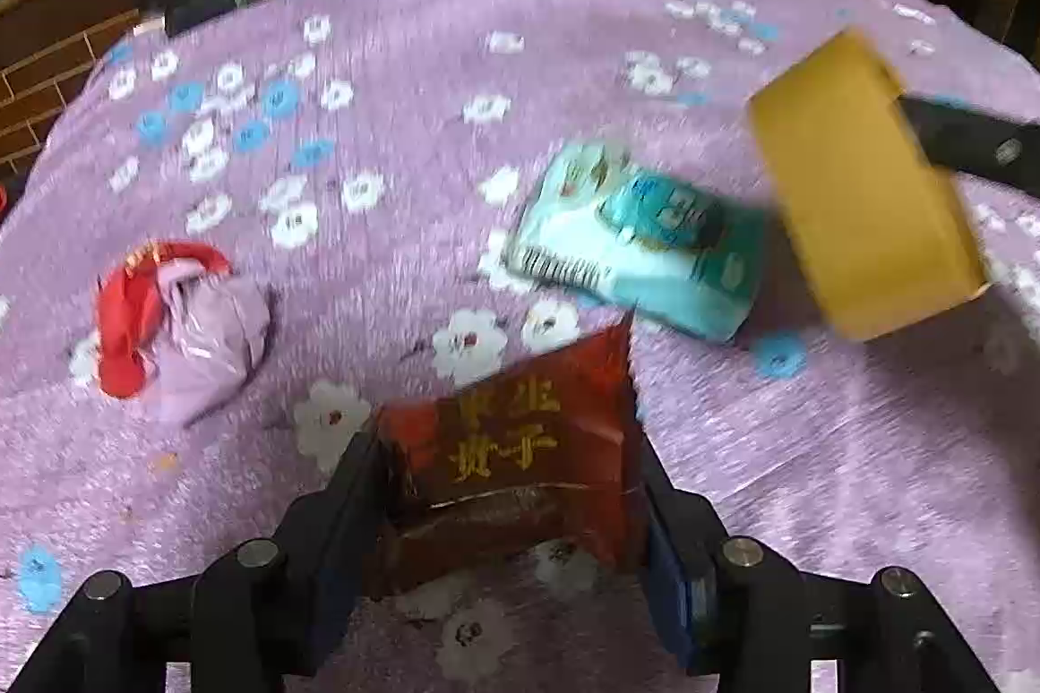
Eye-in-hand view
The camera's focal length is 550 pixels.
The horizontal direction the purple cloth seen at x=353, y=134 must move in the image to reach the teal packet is right.
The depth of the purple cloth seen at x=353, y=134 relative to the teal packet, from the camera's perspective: farther.
